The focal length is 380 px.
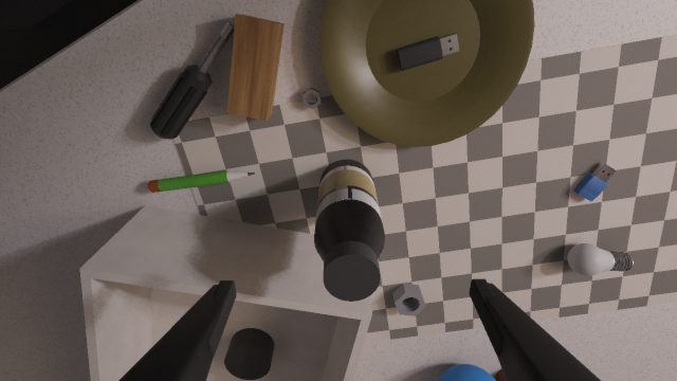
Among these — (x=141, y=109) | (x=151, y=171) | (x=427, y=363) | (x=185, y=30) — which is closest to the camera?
(x=185, y=30)

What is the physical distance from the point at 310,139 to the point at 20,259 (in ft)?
0.948

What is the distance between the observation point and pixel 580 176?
0.308 metres

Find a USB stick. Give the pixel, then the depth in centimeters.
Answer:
(427,51), 25.8 centimeters

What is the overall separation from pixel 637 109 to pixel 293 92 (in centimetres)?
26.0

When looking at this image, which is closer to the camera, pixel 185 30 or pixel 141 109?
pixel 185 30

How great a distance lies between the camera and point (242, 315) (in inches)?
14.34

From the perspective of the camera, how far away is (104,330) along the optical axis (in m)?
0.272

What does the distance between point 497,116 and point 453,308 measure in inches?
7.35

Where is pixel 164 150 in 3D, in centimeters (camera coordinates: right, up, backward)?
(-13.8, 3.1, -30.0)

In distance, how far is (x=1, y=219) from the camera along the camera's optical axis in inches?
12.80

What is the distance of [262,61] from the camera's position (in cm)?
25.0

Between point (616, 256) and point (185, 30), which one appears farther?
point (616, 256)

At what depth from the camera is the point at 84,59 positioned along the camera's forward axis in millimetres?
272

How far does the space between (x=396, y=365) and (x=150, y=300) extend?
9.99 inches

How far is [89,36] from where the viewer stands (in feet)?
0.871

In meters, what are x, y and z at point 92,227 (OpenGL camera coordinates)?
(-0.214, -0.032, -0.328)

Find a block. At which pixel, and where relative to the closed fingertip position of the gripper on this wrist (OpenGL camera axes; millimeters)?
[254,67], offset (-61, 117, -116)

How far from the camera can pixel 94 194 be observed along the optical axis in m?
0.315

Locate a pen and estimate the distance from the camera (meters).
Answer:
[196,180], 0.299 meters

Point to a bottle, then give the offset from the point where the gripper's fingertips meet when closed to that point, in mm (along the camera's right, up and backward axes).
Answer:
[349,231], offset (1, 12, -75)

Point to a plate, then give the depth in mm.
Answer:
[431, 87], 275 mm

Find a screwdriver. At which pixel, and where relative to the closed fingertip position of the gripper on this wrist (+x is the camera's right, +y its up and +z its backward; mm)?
[187,92], offset (-109, 102, -125)
